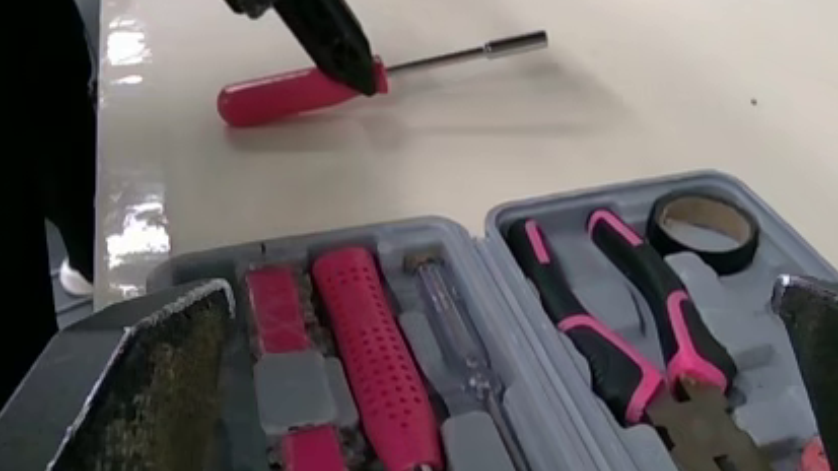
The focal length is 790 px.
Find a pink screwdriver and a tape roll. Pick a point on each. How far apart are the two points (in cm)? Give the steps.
Pink screwdriver: pixel (272, 98), depth ≈ 39.8 cm
Tape roll: pixel (692, 214), depth ≈ 32.7 cm
Gap across the image ≈ 19.7 cm
Depth gap = 39.8 - 32.7 = 7.1 cm
Total distance = √(gap across the image² + depth gap²) = √(19.7² + 7.1²) = 20.9 cm
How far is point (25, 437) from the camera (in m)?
0.061
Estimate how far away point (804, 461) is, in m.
0.230
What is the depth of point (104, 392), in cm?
6.6
